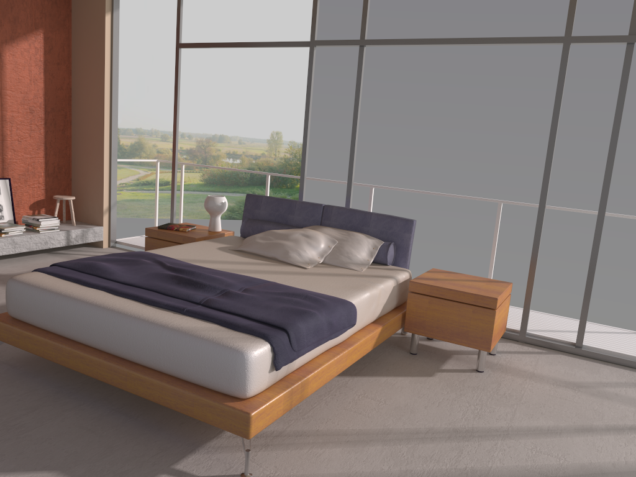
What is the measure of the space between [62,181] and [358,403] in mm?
5153

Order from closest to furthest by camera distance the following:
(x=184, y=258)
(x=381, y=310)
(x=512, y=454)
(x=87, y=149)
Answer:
(x=512, y=454)
(x=381, y=310)
(x=184, y=258)
(x=87, y=149)

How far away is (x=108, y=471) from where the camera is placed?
2439 mm

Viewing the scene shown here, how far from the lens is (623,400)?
360 cm

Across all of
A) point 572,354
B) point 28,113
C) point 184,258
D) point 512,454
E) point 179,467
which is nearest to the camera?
point 179,467

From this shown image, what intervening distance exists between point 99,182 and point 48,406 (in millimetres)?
4193

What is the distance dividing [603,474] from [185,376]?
211 centimetres

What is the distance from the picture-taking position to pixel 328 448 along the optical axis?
2.76m

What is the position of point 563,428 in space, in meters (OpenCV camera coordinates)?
(1.41, 1.09, 3.16)

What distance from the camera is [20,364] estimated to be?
342 cm

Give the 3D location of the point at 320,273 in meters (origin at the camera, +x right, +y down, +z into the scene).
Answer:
(0.02, 0.25, 3.97)

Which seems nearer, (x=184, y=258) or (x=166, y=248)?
(x=184, y=258)

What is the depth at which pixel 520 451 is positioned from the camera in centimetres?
288

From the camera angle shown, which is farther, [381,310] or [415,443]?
[381,310]

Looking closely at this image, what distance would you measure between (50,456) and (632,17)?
4558 mm

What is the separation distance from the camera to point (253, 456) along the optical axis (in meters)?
2.64

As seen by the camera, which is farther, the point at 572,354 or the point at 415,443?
the point at 572,354

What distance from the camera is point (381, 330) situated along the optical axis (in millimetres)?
3727

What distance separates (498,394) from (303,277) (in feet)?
4.86

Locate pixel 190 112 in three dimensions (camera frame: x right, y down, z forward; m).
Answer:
(-5.35, -5.30, 23.10)

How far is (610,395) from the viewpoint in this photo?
3654mm

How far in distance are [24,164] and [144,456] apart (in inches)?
193

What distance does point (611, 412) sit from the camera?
3410mm
